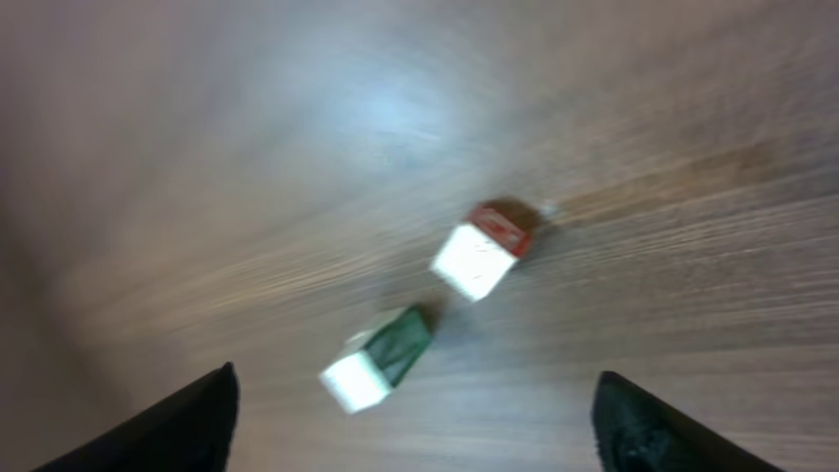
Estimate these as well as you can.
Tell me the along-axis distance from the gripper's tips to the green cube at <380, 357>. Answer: ~115 millimetres
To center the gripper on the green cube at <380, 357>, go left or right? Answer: Left
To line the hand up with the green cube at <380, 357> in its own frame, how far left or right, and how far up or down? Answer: Left by 20 millimetres and down by 89 millimetres
